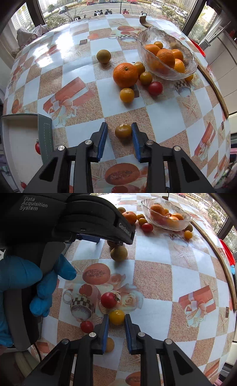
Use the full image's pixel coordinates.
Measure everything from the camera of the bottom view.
* **the yellow tomato @ column 117, row 317 z distance from camera (millimeters):** 115
* **point column 85, row 284 z distance from camera (millimeters):** 154
* **camera range to point column 123, row 307 (millimeters):** 134
